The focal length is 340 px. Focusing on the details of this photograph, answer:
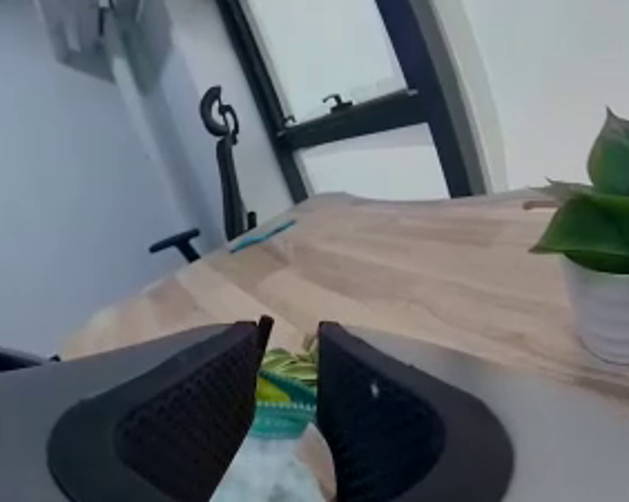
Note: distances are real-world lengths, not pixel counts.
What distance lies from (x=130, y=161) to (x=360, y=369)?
7.608ft

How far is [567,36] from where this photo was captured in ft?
1.740

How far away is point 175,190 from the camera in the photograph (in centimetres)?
190.1

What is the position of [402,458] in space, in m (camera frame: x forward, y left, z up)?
(0.079, -0.021, -0.050)

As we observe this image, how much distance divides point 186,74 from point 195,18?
26.5 cm

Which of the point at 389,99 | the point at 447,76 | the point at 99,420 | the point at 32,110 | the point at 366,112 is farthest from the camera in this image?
the point at 32,110

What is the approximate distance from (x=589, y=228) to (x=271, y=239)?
2.191 feet

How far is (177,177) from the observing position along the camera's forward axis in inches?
74.70

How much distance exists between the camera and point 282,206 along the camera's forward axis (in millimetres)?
1601

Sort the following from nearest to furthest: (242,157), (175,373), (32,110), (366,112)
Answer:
(175,373) → (366,112) → (242,157) → (32,110)

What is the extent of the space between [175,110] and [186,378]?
197.4cm

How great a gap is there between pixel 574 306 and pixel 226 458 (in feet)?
0.885

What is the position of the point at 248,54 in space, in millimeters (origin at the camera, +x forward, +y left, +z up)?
(1329, 296, 880)

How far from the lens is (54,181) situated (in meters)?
1.761

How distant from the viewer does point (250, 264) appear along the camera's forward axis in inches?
27.42

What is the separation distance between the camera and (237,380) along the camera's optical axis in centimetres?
9.8

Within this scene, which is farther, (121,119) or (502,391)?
(121,119)

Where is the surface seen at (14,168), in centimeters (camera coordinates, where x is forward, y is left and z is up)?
(161.6, 187.7, 40.9)

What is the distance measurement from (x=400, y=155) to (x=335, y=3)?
552 millimetres

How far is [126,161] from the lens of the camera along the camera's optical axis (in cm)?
196.3

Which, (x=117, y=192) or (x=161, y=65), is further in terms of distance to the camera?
(x=117, y=192)

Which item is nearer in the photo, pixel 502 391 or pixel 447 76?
pixel 502 391

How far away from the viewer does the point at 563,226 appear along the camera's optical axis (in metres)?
0.182
